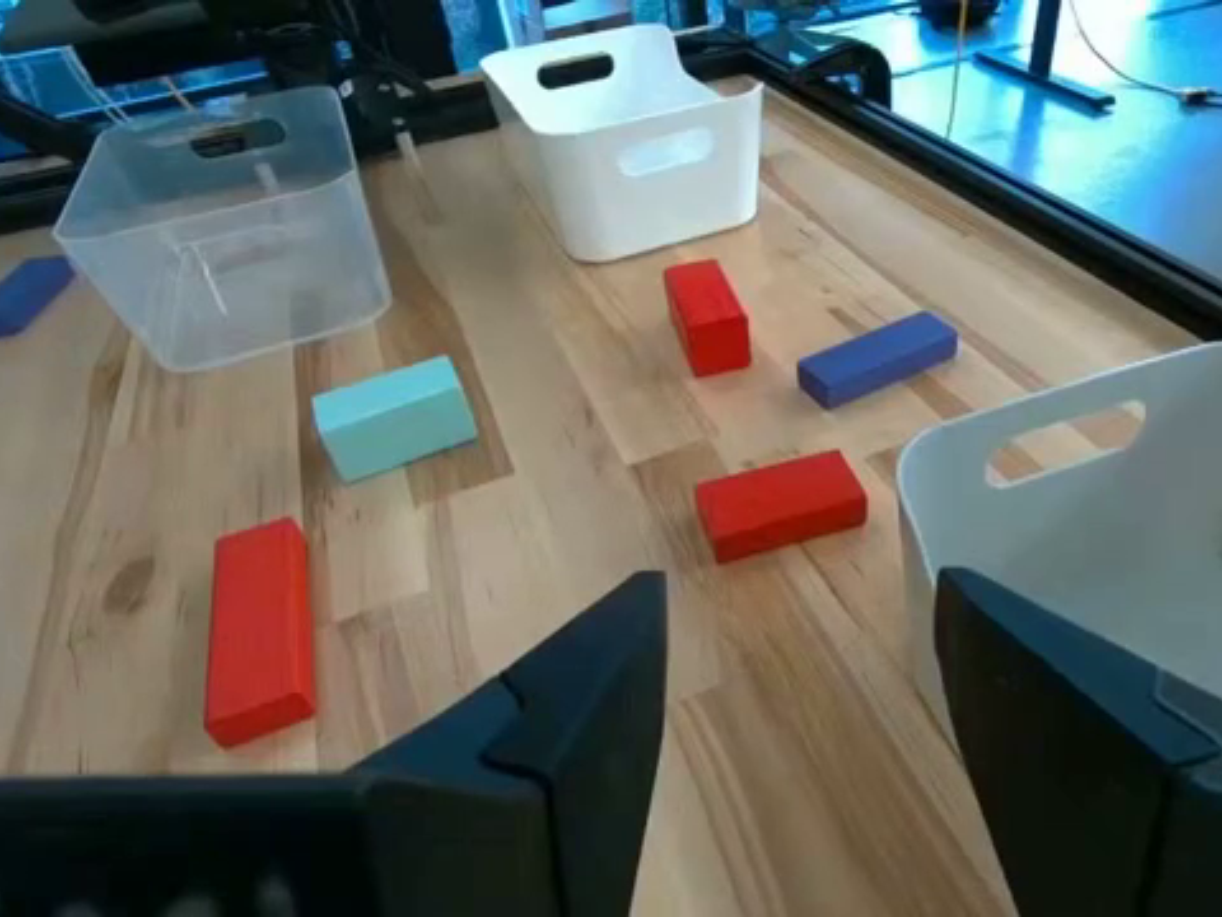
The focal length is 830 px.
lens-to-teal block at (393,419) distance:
350 millimetres
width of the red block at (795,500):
30 millimetres
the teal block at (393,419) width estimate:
39 millimetres
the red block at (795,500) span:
62 millimetres
